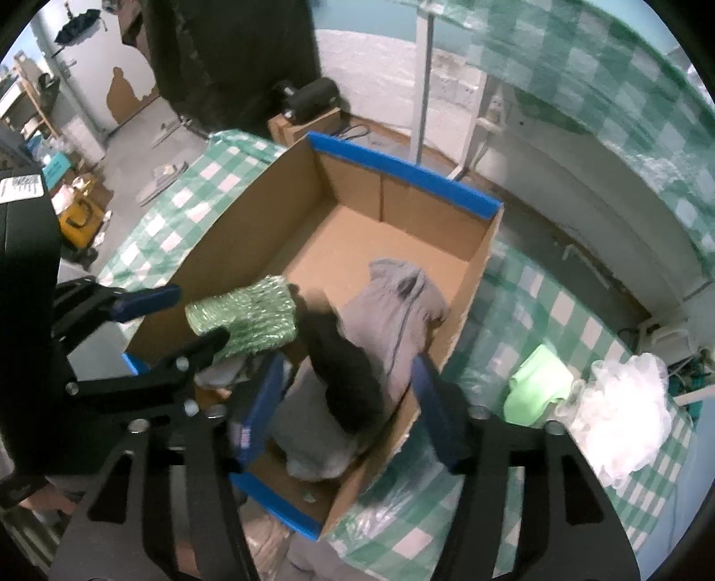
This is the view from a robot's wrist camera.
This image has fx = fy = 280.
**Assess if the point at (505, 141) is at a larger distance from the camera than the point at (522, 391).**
yes

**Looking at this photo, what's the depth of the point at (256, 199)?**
26.6 cm

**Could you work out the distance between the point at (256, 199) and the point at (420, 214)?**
17.7 cm

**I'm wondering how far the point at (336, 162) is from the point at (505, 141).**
65.3 cm

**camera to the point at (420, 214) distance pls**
29.2 cm

